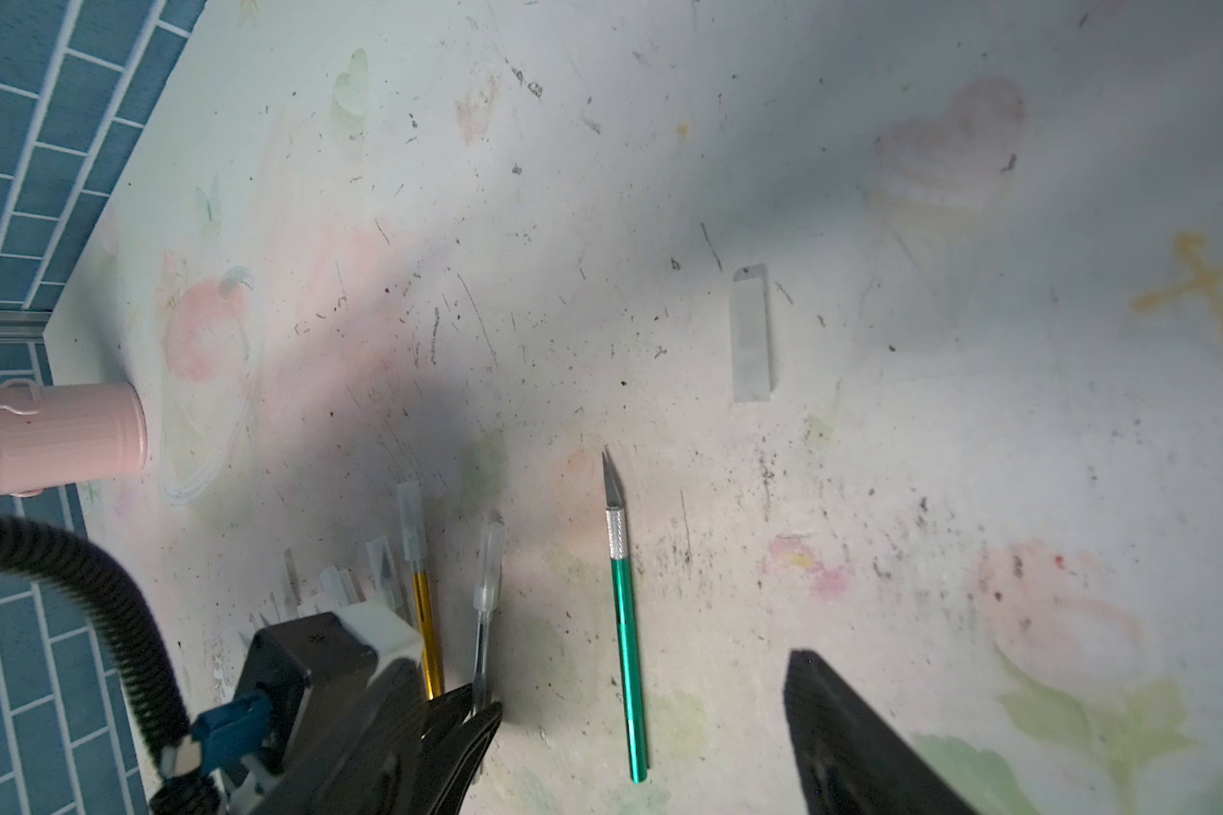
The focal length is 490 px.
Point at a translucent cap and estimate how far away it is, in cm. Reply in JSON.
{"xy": [491, 539], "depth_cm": 25.9}
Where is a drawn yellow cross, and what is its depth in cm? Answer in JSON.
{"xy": [1156, 301], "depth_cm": 12.8}
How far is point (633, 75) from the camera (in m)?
0.196
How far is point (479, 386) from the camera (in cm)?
25.4
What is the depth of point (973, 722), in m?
0.156
